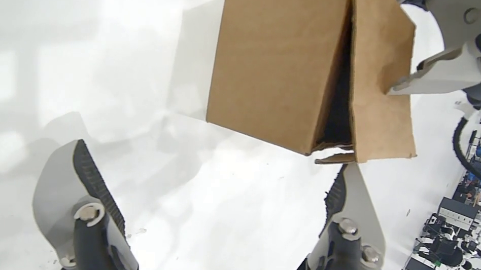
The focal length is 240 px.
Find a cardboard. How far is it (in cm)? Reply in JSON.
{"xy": [311, 48], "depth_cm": 10.3}
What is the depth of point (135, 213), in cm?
15.5
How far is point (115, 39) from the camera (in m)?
0.118
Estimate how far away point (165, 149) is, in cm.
15.4
